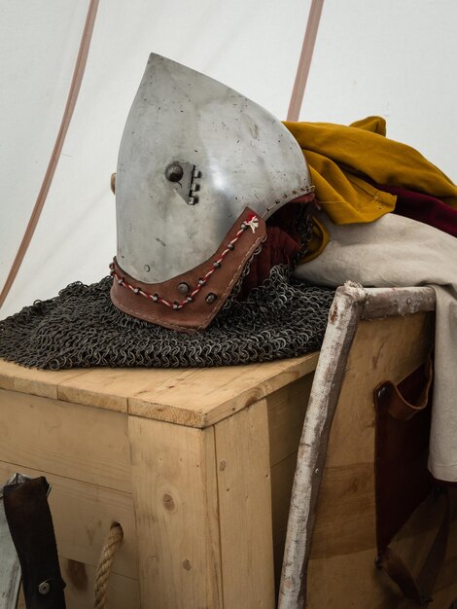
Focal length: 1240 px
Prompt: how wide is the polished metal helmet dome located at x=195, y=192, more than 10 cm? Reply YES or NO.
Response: YES.

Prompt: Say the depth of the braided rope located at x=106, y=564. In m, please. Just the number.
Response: 1.367

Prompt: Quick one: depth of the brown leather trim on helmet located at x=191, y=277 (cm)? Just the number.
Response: 152.5

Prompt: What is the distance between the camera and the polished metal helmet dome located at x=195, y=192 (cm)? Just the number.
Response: 151.1

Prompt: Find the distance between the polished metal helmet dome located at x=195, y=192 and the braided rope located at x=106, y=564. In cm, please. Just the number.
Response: 45.7

